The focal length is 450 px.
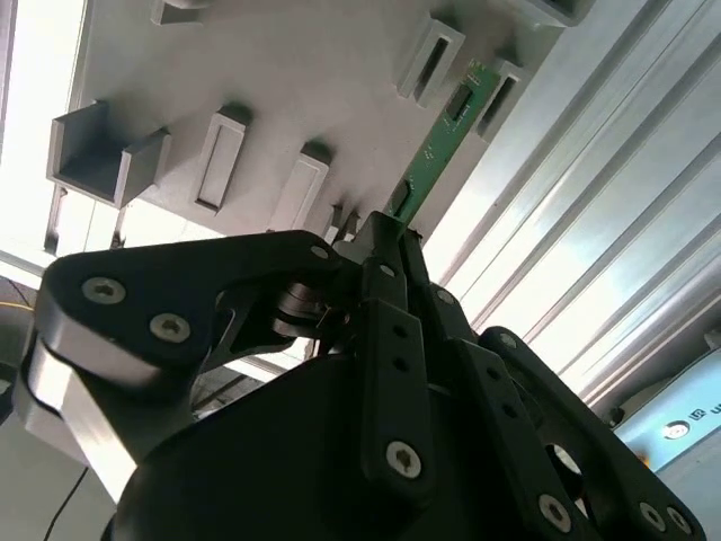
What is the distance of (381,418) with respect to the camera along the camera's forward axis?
70 millimetres

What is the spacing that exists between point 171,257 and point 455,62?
0.602 feet

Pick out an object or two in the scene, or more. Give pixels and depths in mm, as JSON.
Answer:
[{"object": "slotted blocks", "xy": [434, 56], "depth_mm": 202}]

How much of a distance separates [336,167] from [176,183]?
95 mm

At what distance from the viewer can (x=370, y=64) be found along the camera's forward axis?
0.726 ft

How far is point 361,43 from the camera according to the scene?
21.7 cm

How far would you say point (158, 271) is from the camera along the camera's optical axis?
84 millimetres

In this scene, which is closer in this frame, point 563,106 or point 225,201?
point 563,106

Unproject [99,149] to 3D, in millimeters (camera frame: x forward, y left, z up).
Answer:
(240, 140, 64)

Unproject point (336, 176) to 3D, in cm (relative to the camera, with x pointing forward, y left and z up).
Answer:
(25.2, 1.3, 5.1)

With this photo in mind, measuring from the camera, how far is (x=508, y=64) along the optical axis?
19.8cm

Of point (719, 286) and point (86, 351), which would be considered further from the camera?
point (719, 286)

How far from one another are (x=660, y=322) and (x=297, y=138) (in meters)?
0.27

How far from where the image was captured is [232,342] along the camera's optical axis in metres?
0.10

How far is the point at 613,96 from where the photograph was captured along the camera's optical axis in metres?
0.23

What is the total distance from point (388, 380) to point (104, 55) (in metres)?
0.24

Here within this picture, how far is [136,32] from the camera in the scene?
0.22m

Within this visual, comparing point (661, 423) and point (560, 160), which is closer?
point (560, 160)
